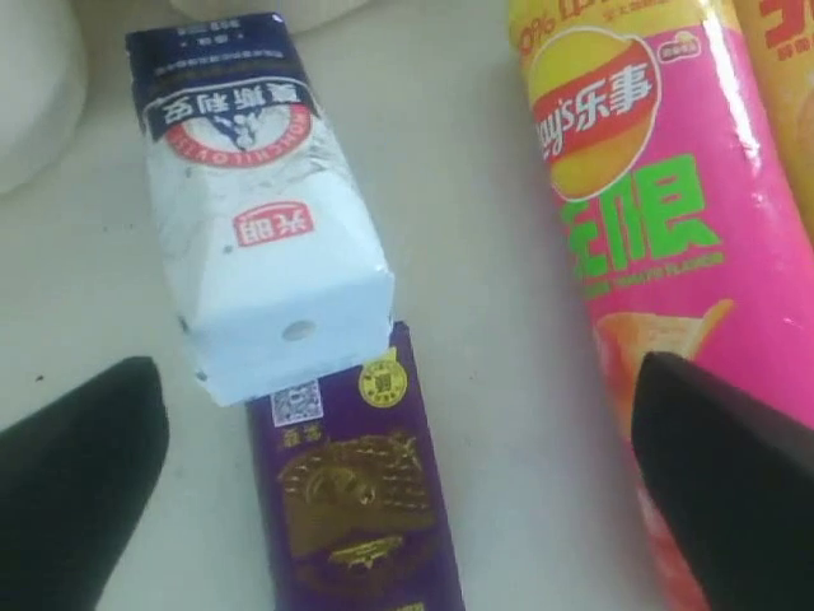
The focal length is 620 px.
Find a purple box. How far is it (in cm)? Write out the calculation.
Location: (356, 497)
Endpoints: (259, 496), (436, 465)
Apparent span = √((436 - 259)² + (496 - 465)²) = 180 px
Actual span ≈ 4.7 cm
Depth = focal length × actual span / apparent span = 620 × 4.7 / 180 = 16.2 cm
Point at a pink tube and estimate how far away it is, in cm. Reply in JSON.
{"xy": [649, 217], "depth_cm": 17.2}
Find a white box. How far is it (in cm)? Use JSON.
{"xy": [261, 217], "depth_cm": 13.6}
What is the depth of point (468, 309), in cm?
21.5
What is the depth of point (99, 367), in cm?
19.7
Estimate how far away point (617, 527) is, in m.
0.205
